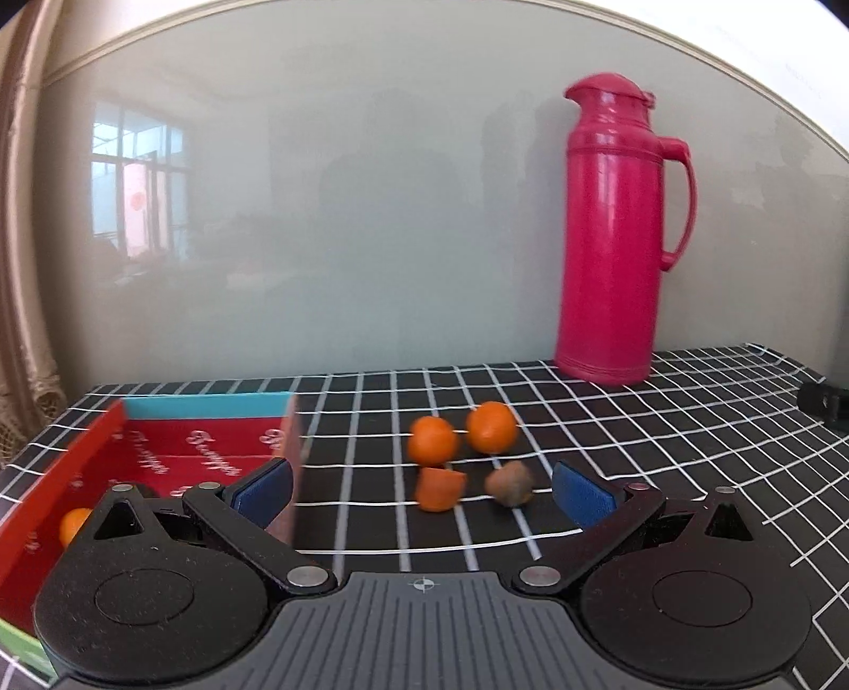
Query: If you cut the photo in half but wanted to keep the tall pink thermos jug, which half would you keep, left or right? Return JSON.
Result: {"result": "right"}
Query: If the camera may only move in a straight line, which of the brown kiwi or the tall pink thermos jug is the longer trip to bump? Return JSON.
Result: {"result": "the tall pink thermos jug"}
